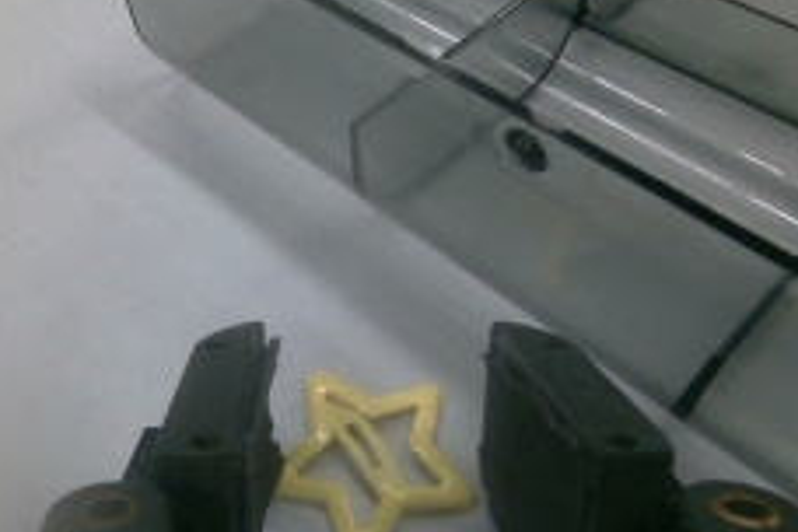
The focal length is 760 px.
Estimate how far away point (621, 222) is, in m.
0.083
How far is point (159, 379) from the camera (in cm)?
12.3
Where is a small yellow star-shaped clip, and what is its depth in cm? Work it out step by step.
Location: (344, 411)
Edge pixels: (297, 499), (440, 412)
Size in the image = √((440 − 297)² + (499 − 412)²) = 167 px
Real size ≈ 2.5 cm
Depth = focal length × real size / size in the image = 760 × 2.5 / 167 = 11.4 cm
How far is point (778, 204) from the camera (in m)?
0.125
